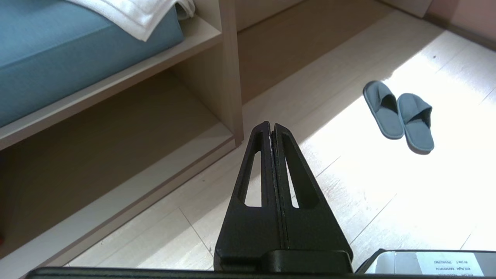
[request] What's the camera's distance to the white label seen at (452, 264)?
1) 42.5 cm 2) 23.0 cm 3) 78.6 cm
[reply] 1
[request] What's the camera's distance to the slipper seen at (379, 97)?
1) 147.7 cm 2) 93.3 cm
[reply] 2
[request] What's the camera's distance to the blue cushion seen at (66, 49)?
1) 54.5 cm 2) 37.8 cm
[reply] 2
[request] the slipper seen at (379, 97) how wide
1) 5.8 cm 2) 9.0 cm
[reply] 2
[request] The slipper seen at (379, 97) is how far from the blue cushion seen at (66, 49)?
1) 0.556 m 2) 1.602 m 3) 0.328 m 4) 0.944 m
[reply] 4
